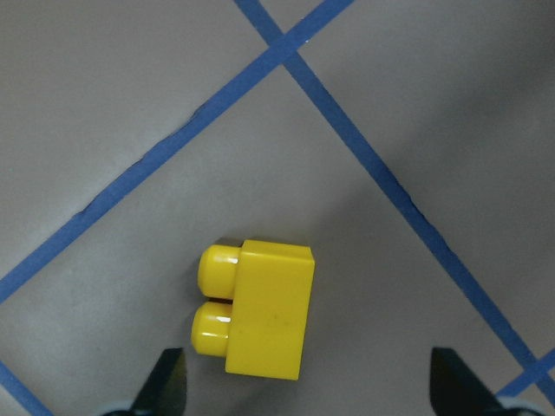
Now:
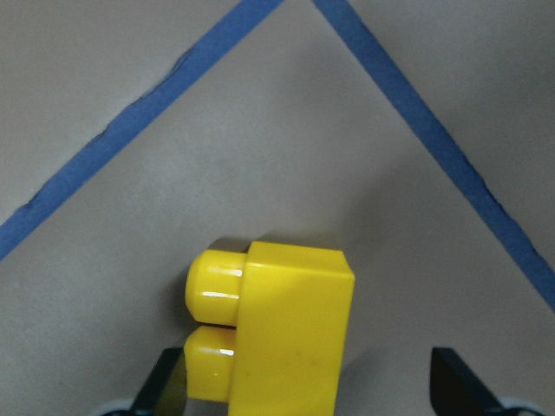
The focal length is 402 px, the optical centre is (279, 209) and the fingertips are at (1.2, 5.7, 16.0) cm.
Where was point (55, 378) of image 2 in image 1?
[94, 345]
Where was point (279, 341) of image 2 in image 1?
[262, 309]
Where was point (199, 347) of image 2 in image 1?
[206, 316]
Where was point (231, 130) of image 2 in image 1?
[231, 160]
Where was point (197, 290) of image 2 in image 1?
[206, 273]
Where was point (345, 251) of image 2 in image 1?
[312, 247]
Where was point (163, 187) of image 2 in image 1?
[182, 200]
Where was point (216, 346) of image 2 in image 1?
[218, 314]
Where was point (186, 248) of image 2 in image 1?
[196, 245]
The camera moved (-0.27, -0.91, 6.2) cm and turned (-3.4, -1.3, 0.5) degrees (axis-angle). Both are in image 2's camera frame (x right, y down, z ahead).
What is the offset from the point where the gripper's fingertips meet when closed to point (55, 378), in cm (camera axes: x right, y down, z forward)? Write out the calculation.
Same point in image 1: (94, 345)
Lens distortion: small
Corrected for the turn = (94, 345) rotated by (3.4, 1.3, -0.5) degrees = (109, 319)
Disparity in y = 319 − 378 = -59 px
Pixels from centre = 319 − 209 = 110 px
Depth = (focal length × move down − pixels from centre × move ahead) ÷ disparity = (402 × (-0.91) − 110 × 6.2) ÷ (-59) = (-365.82 − 682) ÷ (-59) = -1047.82 ÷ (-59) = 17.8 cm
Right of the camera = (x − centre x) × depth ÷ focal length = (55 − 279) × 17.8 ÷ 402 = -9.9 cm
Down from the camera = (y − centre y) × depth ÷ focal length = (378 − 209) × 17.8 ÷ 402 = 7.5 cm
From the fingertips = (right, down, depth) − fingertips = (-9.9, 7.5, 17.8) − (1.2, 5.7, 16.0) = (-11.1, 1.8, 1.8) cm
Between the fingers? no
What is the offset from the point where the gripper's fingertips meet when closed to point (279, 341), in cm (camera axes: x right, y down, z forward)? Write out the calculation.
Same point in image 1: (262, 309)
Lens distortion: small
Corrected for the turn = (262, 309) rotated by (3.4, 1.3, -0.5) degrees = (272, 284)
Disparity in y = 284 − 341 = -57 px
Pixels from centre = 284 − 209 = 75 px
Depth = (focal length × move down − pixels from centre × move ahead) ÷ disparity = (402 × (-0.91) − 75 × 6.2) ÷ (-57) = (-365.82 − 465) ÷ (-57) = -830.82 ÷ (-57) = 14.6 cm
Right of the camera = (x − centre x) × depth ÷ focal length = (279 − 279) × 14.6 ÷ 402 = 0.0 cm
Down from the camera = (y − centre y) × depth ÷ focal length = (341 − 209) × 14.6 ÷ 402 = 4.8 cm
From the fingertips = (right, down, depth) − fingertips = (0.0, 4.8, 14.6) − (1.2, 5.7, 16.0) = (-1.2, -0.9, -1.4) cm
Between the fingers? maybe
